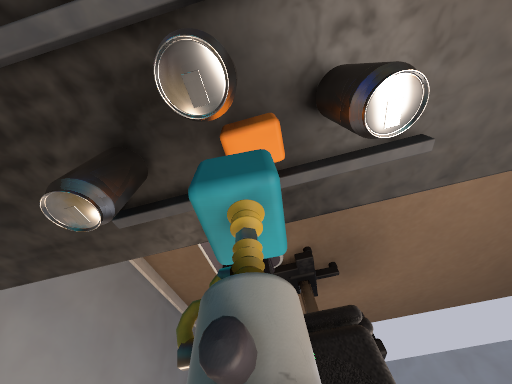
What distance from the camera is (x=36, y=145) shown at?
273mm

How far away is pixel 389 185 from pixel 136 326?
5.729 ft

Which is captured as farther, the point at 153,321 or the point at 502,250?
the point at 502,250

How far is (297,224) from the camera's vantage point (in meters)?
1.43

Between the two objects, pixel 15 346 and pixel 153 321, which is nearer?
pixel 15 346

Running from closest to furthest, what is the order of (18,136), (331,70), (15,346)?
(331,70)
(18,136)
(15,346)

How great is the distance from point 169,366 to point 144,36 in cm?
215.4

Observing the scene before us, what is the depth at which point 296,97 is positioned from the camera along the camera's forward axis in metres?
0.26

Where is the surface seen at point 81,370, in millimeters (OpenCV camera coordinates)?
(-880, 900, 948)

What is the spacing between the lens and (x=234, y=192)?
0.12m

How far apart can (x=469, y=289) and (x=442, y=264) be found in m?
0.84

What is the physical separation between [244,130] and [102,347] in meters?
1.54

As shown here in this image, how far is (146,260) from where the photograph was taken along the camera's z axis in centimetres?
152.3

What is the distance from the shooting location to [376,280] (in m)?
1.95

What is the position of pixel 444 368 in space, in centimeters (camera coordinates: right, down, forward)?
(331.5, 310.4, 330.4)

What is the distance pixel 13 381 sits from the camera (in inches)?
28.61

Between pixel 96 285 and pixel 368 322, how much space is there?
1653mm

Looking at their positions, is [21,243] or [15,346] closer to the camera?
[21,243]

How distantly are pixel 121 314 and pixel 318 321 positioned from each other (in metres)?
1.27

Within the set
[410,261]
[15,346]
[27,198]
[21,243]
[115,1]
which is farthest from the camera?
[410,261]

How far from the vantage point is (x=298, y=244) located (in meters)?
1.55

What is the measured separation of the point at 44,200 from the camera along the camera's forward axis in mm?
190

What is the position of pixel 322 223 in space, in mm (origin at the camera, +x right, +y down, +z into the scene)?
(511, 242, 1444)
